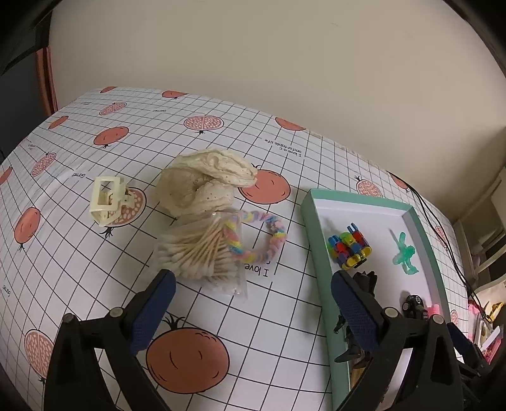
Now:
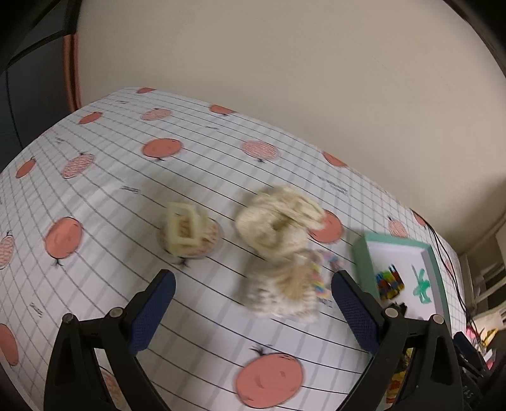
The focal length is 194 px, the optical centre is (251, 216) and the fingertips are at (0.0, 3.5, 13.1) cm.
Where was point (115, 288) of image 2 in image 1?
[56, 260]
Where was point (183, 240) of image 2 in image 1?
[100, 207]
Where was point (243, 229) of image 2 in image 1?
[160, 192]
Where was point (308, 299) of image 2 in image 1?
[223, 262]
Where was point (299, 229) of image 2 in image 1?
[217, 185]
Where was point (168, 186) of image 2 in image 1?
[108, 166]
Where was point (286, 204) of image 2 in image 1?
[202, 161]
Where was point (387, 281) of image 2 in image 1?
[346, 244]
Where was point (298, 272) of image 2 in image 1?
[210, 231]
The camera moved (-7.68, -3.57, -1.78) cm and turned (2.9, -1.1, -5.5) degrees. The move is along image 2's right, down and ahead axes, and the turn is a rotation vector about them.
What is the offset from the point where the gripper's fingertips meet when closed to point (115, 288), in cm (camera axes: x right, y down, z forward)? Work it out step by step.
Match in image 1: (56, 260)
Lens distortion: too large to triangulate
Estimated depth ≈ 13.7 cm
Right of the camera ≈ -12.5 cm
Down from the camera ≈ 6.6 cm
From the fingertips = (right, down, depth) − fingertips = (-12.5, 6.6, 13.7) − (0.0, 3.5, 13.1) = (-12.5, 3.1, 0.6) cm
Between the fingers? no
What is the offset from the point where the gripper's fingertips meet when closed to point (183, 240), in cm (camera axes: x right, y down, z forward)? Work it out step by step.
Match in image 1: (100, 207)
Lens distortion: too large to triangulate
Estimated depth ≈ 16.6 cm
Right of the camera ≈ -6.1 cm
Down from the camera ≈ 2.1 cm
From the fingertips = (right, down, depth) − fingertips = (-6.1, 2.1, 16.6) − (0.0, 3.5, 13.1) = (-6.1, -1.4, 3.5) cm
Between the fingers? no
